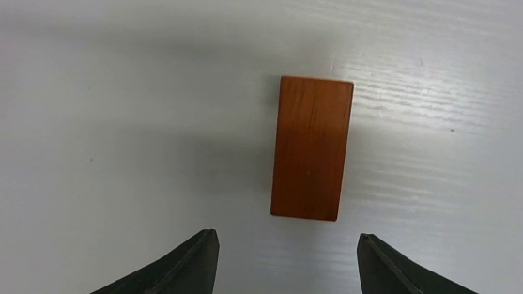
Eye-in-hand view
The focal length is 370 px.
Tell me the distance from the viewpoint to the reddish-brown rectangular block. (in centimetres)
15.0cm
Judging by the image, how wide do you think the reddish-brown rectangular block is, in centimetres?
2.9cm
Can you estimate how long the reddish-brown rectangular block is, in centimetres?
5.8cm
